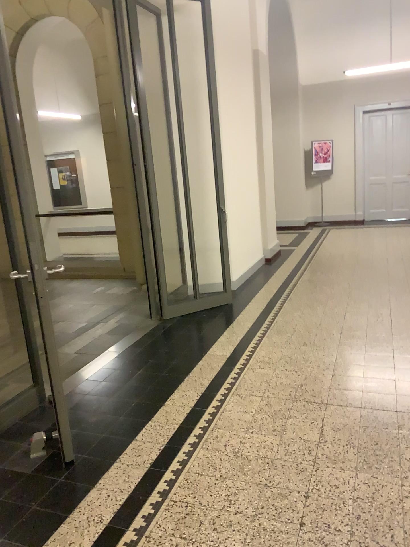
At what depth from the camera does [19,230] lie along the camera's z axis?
2930 millimetres

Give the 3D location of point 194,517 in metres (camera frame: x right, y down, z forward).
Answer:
(-0.04, 1.09, 1.99)

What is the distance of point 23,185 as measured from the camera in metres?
2.96

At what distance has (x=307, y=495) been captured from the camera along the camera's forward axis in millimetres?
2047

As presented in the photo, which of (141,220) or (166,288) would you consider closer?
(141,220)

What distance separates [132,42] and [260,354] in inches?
116

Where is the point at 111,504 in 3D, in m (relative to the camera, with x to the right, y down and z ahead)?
(-0.43, 1.09, 2.10)

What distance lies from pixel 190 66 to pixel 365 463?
3.74 m

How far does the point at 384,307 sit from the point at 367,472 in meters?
2.47

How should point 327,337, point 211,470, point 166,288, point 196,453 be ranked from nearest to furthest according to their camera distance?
1. point 211,470
2. point 196,453
3. point 327,337
4. point 166,288

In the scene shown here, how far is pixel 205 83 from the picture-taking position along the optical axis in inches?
177

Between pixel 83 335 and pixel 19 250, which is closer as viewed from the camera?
pixel 19 250

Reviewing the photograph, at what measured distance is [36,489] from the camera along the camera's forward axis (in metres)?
2.24

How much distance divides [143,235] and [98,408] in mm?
1997

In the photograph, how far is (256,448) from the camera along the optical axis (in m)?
2.41

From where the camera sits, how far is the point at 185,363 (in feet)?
11.7

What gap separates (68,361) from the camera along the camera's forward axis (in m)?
3.73

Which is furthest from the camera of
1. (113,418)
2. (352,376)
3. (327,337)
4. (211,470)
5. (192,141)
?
(192,141)

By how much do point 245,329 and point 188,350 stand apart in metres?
0.63

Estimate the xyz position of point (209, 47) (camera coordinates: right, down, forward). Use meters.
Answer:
(0.05, -2.15, 4.43)

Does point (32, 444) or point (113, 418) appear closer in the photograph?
point (32, 444)

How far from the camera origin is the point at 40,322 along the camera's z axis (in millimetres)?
2242

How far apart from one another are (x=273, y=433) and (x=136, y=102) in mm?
3115
